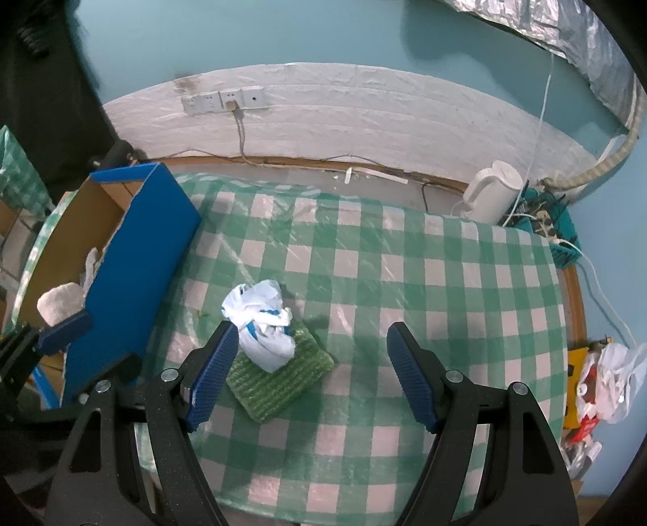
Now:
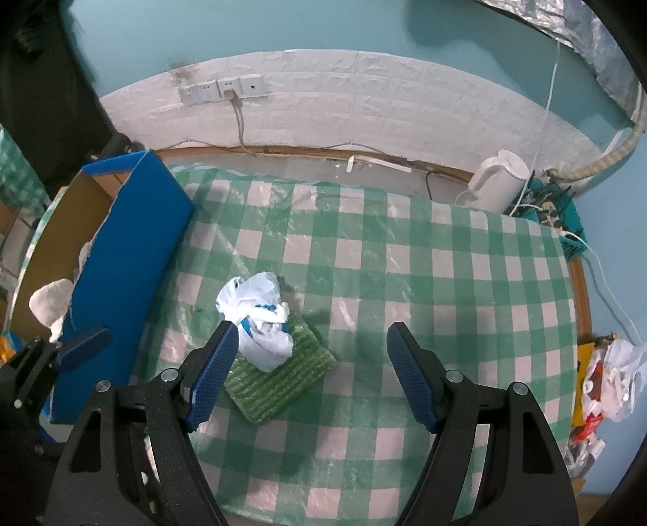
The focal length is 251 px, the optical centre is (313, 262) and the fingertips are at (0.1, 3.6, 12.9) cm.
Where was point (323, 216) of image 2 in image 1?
[322, 228]
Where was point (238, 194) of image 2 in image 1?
[242, 205]
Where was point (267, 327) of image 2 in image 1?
[271, 330]
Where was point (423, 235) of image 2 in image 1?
[417, 246]
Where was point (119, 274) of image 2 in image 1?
[129, 279]
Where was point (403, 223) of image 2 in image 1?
[397, 234]
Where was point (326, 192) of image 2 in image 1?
[325, 205]
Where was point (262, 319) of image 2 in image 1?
[266, 323]
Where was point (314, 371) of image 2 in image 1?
[314, 372]
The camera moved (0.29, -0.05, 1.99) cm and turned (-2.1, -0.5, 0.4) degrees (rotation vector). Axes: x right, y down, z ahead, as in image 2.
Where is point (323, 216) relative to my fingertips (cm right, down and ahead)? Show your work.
In image 1: (322, 228)
Lens distortion: small
Without the rotation = (322, 228) rotated by (2.1, 0.5, -0.4) degrees = (324, 218)
Shift in y = 218 - 216 = 2 px, too small to triangulate
Depth ~ 30.1 cm
Right of the camera = (x - centre x) * depth / focal length = (323 - 313) * 30.1 / 251 = 1.2 cm
Down from the camera = (y - centre y) * depth / focal length = (216 - 262) * 30.1 / 251 = -5.5 cm
From the fingertips = (right, down, depth) - fingertips = (1.2, -5.5, 30.1) - (0.1, 3.6, 12.9) = (1.1, -9.1, 17.2) cm
Between the fingers? no
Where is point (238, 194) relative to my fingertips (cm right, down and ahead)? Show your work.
In image 1: (242, 205)
Lens distortion: small
Without the rotation = (242, 205) rotated by (2.1, 0.5, -0.4) degrees = (243, 196)
Shift in x = 243 - 238 = 5 px, too small to triangulate
Depth ~ 31.0 cm
Right of the camera ~ -9.8 cm
Down from the camera ~ -8.9 cm
From the fingertips = (right, down, depth) - fingertips = (-9.8, -8.9, 31.0) - (0.1, 3.6, 12.9) = (-9.9, -12.5, 18.1) cm
Between the fingers? no
